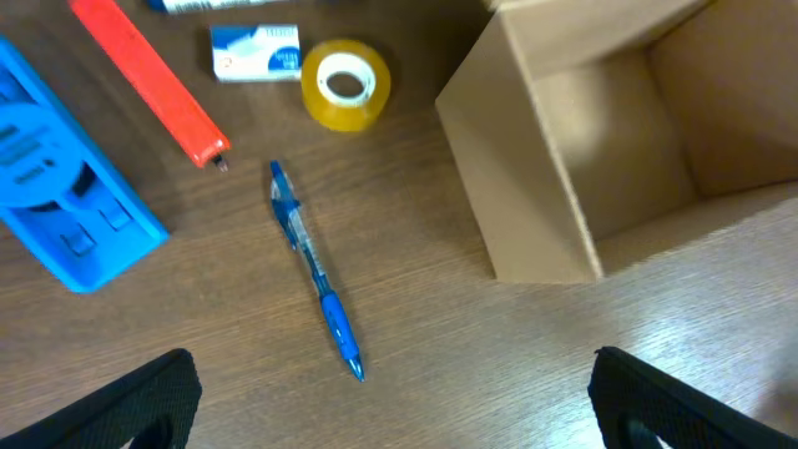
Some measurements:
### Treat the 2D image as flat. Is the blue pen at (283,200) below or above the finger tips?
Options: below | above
above

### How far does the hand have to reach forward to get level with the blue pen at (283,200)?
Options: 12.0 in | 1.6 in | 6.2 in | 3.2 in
6.2 in

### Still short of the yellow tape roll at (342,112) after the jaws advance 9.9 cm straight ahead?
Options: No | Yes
Yes

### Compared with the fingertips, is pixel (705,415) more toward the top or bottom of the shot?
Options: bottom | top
bottom

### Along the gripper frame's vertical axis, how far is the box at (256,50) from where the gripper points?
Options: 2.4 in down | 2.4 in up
2.4 in up

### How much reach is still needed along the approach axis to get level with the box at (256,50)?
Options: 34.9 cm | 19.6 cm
19.6 cm

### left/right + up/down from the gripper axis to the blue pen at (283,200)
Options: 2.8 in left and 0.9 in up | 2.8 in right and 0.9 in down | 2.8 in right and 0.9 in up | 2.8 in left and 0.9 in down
2.8 in left and 0.9 in down

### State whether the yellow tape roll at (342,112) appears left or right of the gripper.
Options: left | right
left

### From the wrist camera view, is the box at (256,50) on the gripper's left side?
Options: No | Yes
Yes

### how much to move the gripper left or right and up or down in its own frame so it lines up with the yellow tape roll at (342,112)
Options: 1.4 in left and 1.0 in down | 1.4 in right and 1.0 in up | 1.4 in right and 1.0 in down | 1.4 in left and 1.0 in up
1.4 in left and 1.0 in up

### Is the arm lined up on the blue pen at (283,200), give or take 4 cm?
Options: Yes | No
No

